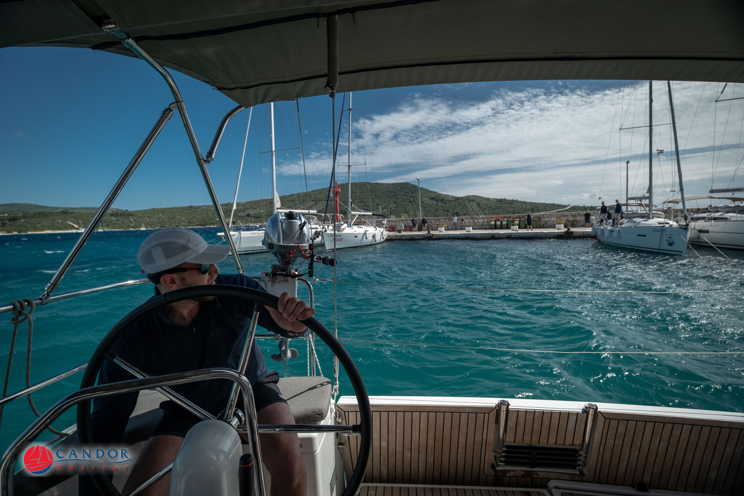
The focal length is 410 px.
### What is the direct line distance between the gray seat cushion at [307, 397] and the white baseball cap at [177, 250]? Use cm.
Between the gray seat cushion at [307, 397] and the white baseball cap at [177, 250], the distance is 63.5 centimeters.

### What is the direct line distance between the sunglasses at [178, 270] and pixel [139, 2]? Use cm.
Between the sunglasses at [178, 270] and pixel [139, 2], the distance is 65.7 centimeters.

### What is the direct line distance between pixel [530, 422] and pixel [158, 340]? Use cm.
Between pixel [530, 422] and pixel [158, 340], the distance is 130.2 centimeters.

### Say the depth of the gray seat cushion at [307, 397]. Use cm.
In this image, the depth of the gray seat cushion at [307, 397] is roughly 135.8 centimeters.

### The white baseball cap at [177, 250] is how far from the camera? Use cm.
Seen from the camera, the white baseball cap at [177, 250] lies at a depth of 110.5 centimeters.

